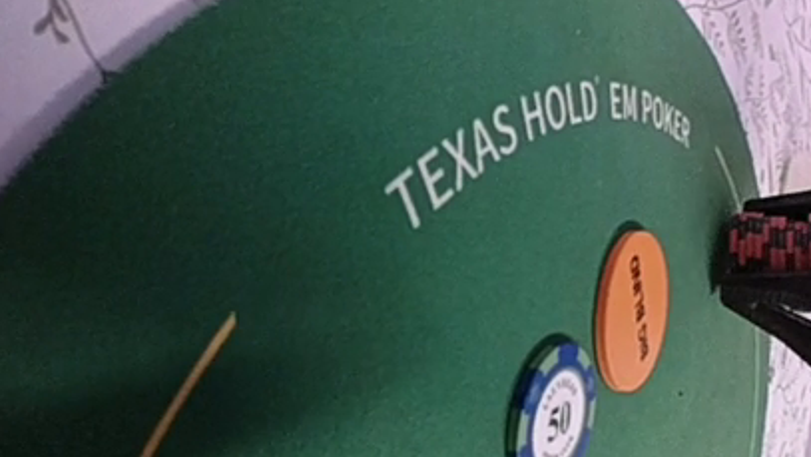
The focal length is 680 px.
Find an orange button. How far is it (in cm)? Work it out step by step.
Position in the image: (632, 316)
Edge pixels: (632, 230), (632, 390)
Apparent size = 390 - 230 = 160 px
True size ~ 4.9 cm
Depth = focal length * true size / apparent size = 680 * 4.9 / 160 = 20.8 cm
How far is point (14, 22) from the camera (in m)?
0.069
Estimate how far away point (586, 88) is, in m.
0.173
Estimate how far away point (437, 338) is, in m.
0.131
